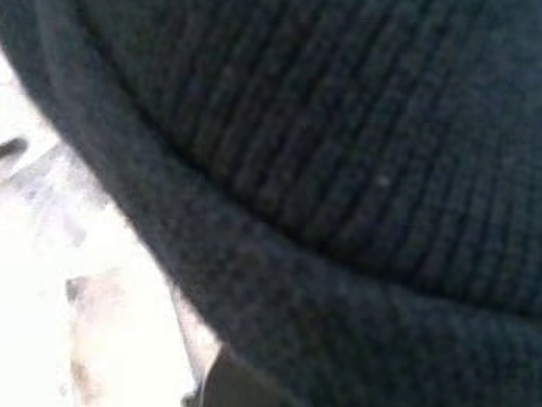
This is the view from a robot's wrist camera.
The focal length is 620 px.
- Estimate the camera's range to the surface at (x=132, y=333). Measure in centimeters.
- It's roughly 71.3 centimeters from the lens.
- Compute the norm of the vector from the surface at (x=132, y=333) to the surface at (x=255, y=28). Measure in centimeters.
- Approximately 69.0 centimeters.
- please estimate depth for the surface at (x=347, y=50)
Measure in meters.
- Somewhere near 0.060 meters.
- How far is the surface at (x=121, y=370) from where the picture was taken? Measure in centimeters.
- It's 69.3 centimeters away.
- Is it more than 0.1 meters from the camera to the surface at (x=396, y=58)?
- No
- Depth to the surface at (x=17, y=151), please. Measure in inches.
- It's roughly 34.2 inches from the lens.
